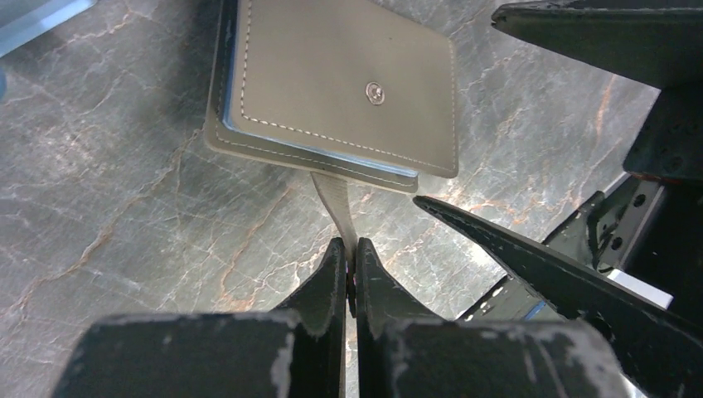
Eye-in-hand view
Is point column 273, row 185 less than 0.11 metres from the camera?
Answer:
no
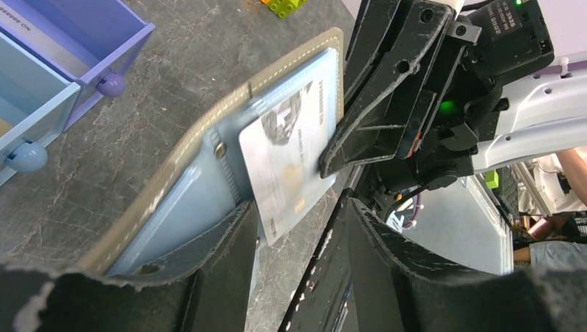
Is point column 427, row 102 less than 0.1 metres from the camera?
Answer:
no
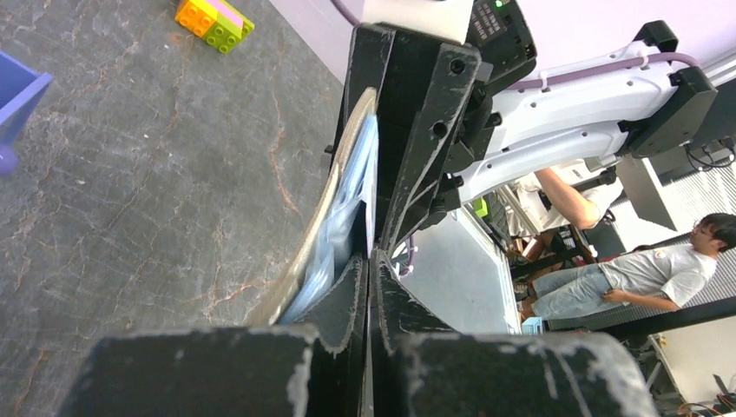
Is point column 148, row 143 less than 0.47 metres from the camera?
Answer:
yes
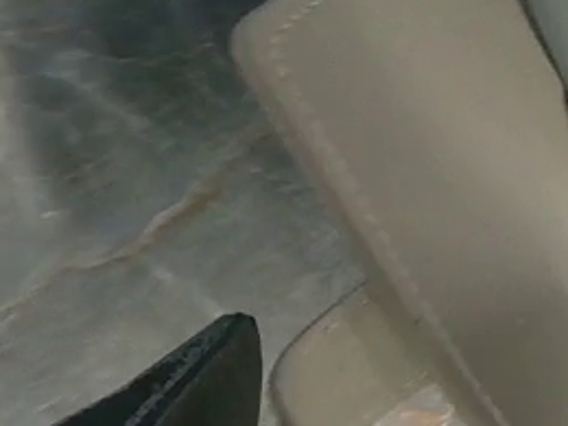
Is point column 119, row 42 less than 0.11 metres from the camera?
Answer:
no
